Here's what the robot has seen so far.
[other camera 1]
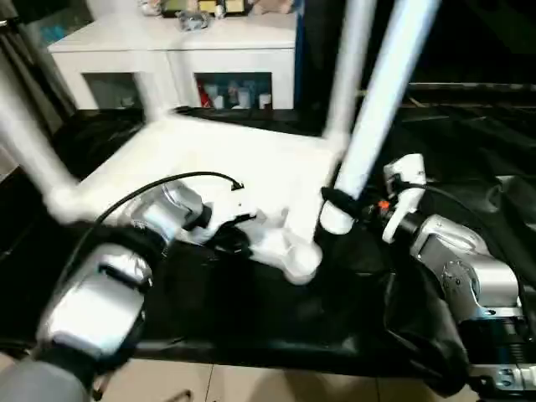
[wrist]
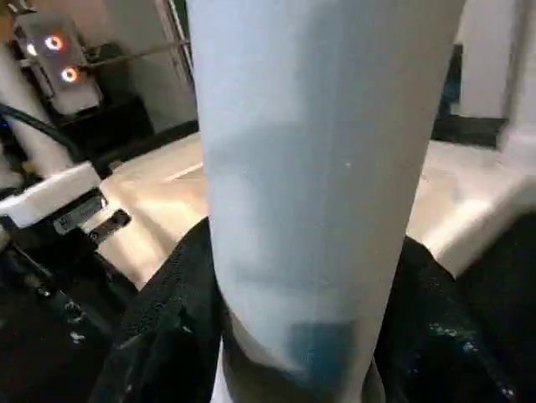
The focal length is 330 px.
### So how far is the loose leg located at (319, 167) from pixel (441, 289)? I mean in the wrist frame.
4.1 cm

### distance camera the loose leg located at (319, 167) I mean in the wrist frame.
That's 5.0 cm.

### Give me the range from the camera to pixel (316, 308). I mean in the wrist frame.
It's about 6.2 cm away.

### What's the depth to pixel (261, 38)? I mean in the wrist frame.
About 4.5 cm.

